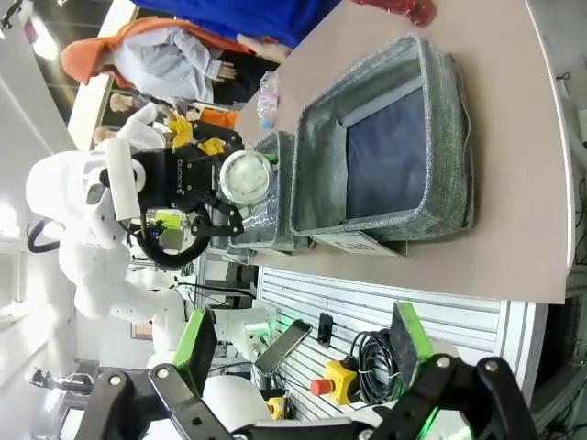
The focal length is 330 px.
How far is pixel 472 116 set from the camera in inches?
12.72

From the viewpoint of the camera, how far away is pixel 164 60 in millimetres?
1250

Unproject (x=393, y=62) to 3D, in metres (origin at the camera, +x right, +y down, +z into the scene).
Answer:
(0.123, -0.202, 0.364)

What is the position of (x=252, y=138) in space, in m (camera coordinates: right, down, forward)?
(-0.137, -0.289, 1.068)

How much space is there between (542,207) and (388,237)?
0.178m

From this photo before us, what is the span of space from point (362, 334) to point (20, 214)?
137.89 inches

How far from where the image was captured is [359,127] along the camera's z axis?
1.691 feet

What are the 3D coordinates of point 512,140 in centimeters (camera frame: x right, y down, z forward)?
(21.9, -8.6, 27.7)

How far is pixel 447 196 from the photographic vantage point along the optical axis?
0.975 feet

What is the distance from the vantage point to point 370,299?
0.662 m

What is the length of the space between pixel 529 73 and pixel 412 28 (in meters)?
0.224

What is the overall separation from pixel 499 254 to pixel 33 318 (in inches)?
167.21

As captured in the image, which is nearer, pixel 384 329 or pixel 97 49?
pixel 384 329

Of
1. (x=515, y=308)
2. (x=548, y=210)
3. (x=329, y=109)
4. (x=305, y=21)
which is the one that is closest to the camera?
(x=548, y=210)

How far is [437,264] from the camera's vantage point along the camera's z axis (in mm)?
360

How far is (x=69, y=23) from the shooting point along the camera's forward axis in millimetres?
3272

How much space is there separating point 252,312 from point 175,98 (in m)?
1.093

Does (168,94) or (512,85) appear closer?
(512,85)

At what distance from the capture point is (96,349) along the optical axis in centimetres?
450.8

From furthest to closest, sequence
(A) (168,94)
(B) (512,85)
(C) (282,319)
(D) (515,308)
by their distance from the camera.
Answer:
(A) (168,94), (C) (282,319), (D) (515,308), (B) (512,85)

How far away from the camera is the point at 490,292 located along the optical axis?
0.945 feet

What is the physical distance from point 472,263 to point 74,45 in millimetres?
1645

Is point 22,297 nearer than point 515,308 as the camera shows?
No
